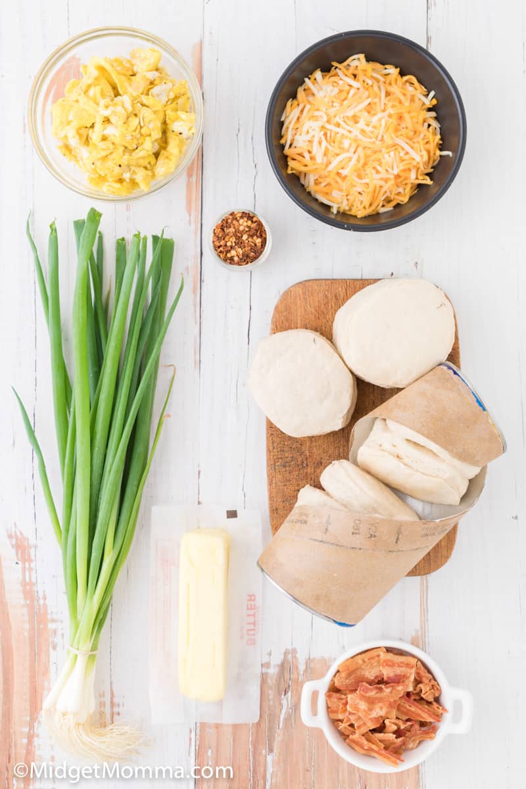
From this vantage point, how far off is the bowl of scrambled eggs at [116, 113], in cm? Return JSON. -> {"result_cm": 60.9}
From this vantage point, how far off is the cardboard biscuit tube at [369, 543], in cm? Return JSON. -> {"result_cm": 58.6}
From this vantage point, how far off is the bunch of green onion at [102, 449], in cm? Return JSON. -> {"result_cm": 65.2}
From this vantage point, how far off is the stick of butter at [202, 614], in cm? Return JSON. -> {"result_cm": 66.0}
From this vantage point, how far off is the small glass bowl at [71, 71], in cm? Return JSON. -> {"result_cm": 66.6}
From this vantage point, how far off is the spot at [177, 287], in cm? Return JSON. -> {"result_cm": 68.6}
